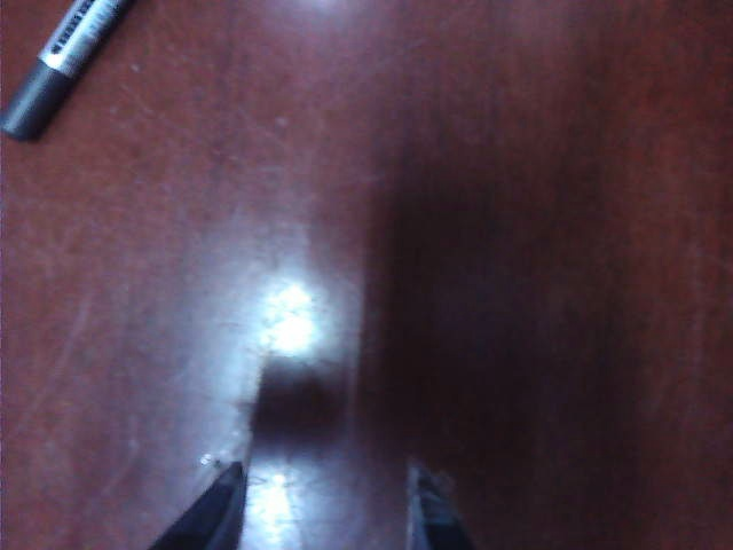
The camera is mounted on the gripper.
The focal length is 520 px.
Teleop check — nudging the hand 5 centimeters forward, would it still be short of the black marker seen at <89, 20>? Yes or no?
yes

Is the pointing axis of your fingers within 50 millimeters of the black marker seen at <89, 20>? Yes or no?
no

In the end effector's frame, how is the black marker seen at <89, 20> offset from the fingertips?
left by 7.3 centimeters; up by 7.1 centimeters; forward by 10.0 centimeters

